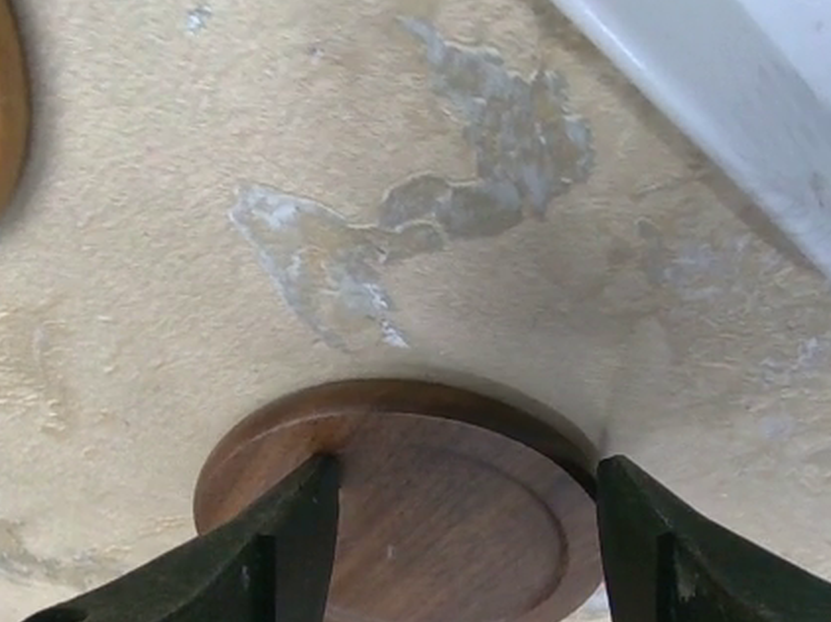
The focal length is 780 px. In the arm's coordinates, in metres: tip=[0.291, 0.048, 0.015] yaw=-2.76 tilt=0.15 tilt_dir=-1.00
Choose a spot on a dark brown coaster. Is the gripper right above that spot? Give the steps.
Dark brown coaster: at (469, 544)
Spot straight below the gripper: (465, 470)
Error right in the picture ≈ 0.001 m
Error up in the picture ≈ -0.023 m
Picture right, in the arm's axes = (cos(yaw), sin(yaw)) = (cos(-2.76), sin(-2.76)) = (-0.928, -0.372)
Picture up, in the arm's axes = (-sin(yaw), cos(yaw)) = (0.372, -0.928)
Move = error right · picture right + error up · picture up = 0.001 · (-0.928, -0.372) + (-0.023) · (0.372, -0.928) = (-0.009, 0.021) m
New position = tip + move = (0.291, 0.048) + (-0.009, 0.021) = (0.282, 0.069) m
Length of the move = √((-0.009)² + 0.021²) = 0.023 m
Lined up (within 0.02 m)? 0.023 ≥ 0.02, so no
